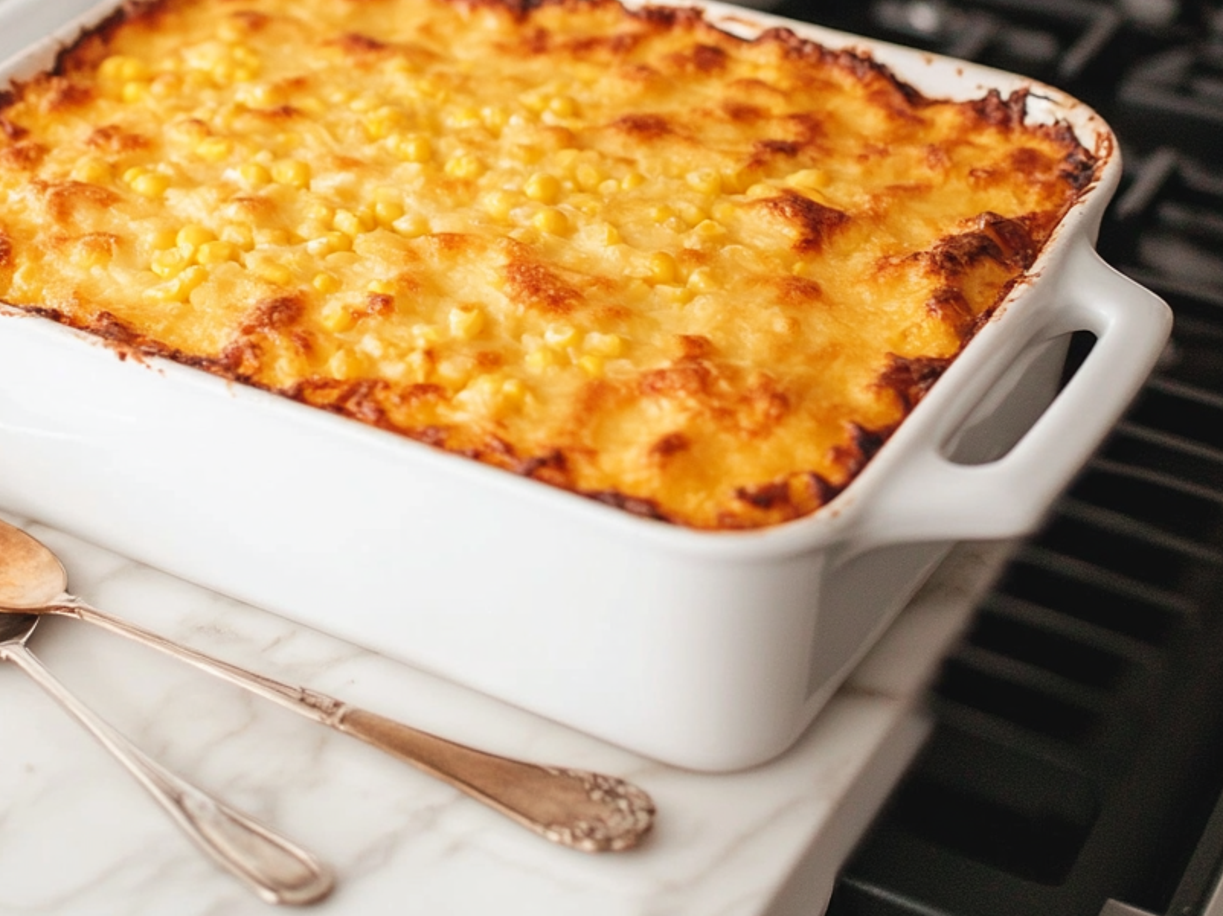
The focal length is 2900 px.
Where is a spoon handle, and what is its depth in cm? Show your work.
Location: (438, 756)
Edges: (55, 610), (647, 835)
Size in pixels = √((647 - 55)² + (835 - 610)²) = 633 px
Real size ≈ 15.1 cm
Depth = focal length × real size / size in pixels = 2900 × 15.1 / 633 = 69.2 cm
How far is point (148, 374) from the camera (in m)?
0.716
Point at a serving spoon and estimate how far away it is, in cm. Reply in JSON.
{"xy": [40, 590], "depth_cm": 74.5}
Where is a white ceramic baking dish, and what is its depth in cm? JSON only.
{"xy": [470, 520], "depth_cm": 68.5}
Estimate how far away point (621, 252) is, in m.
0.769
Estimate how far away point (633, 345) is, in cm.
73.4
